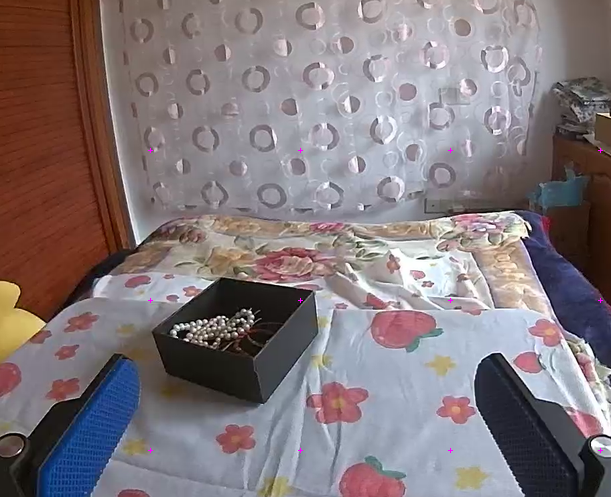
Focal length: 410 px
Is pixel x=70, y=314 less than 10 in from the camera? No
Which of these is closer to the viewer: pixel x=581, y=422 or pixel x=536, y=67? Between pixel x=581, y=422 and pixel x=536, y=67, the one closer to the camera is pixel x=581, y=422.
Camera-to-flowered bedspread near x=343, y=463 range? The z-distance from the camera to the flowered bedspread near x=343, y=463 is 11.5 in.
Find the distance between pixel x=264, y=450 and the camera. In camera coordinates, pixel x=264, y=450 has a depth of 12.3 in.
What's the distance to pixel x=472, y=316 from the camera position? Pixel x=472, y=316 sits 18.1 in from the camera.
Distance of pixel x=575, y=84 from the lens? The z-distance from the camera to pixel x=575, y=84 is 68.7 in.
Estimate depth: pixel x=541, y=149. In this image, the depth of pixel x=541, y=149 is roughly 76.6 in.
